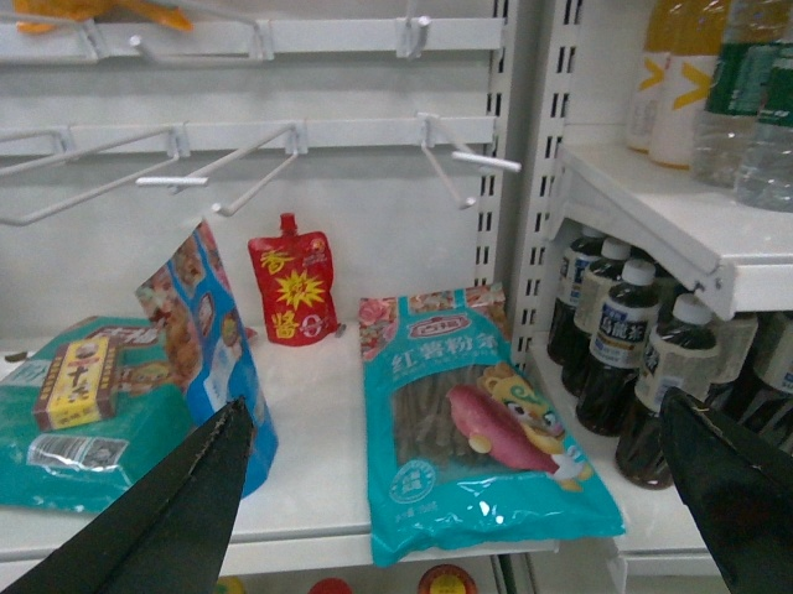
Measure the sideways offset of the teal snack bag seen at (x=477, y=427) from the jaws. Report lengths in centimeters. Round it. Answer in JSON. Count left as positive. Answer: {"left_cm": -6}
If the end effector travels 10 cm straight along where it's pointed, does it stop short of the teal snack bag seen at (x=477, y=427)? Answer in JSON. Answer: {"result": true}
